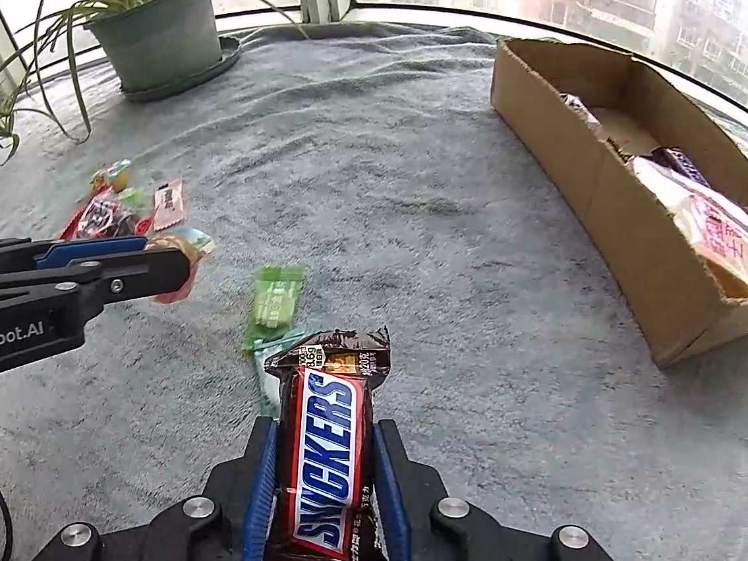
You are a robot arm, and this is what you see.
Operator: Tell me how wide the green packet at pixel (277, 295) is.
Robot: About 0.022 m
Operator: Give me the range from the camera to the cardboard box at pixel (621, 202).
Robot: About 0.156 m
